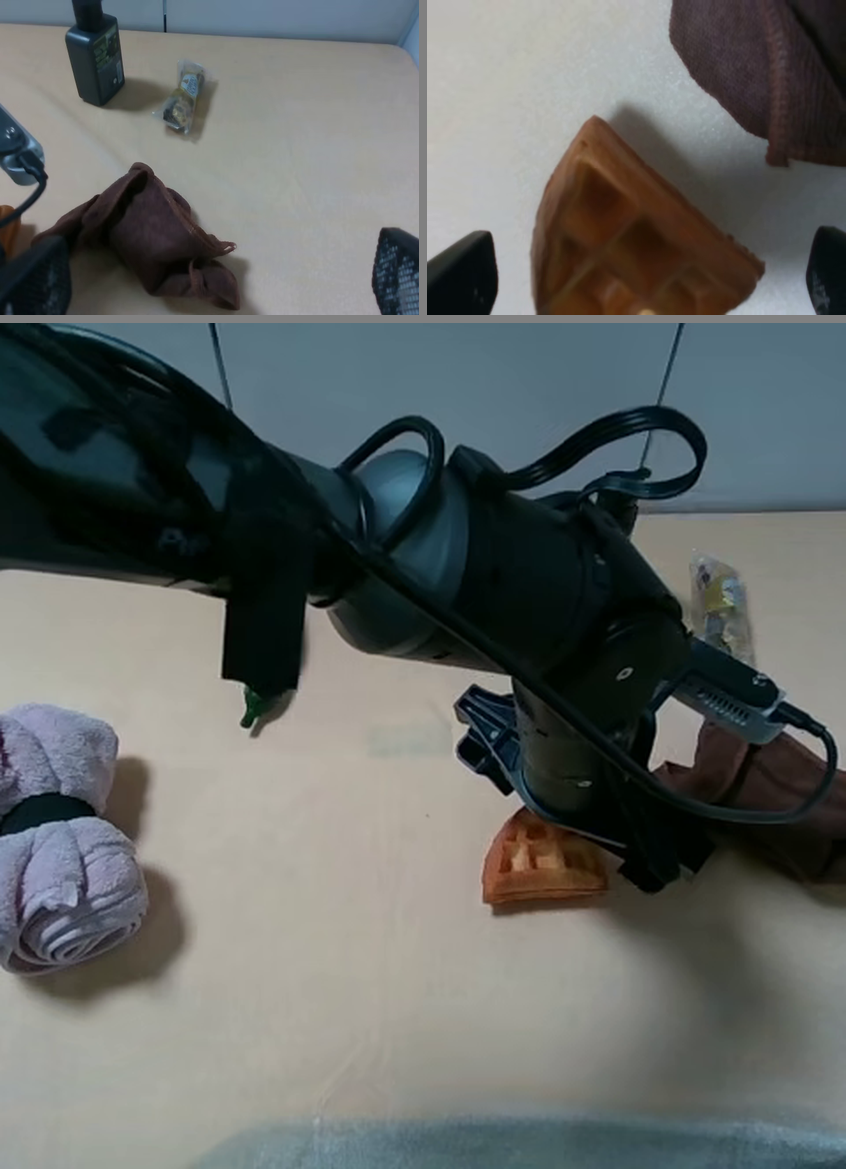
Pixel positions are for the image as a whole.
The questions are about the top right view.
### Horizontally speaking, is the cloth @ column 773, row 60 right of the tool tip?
Yes.

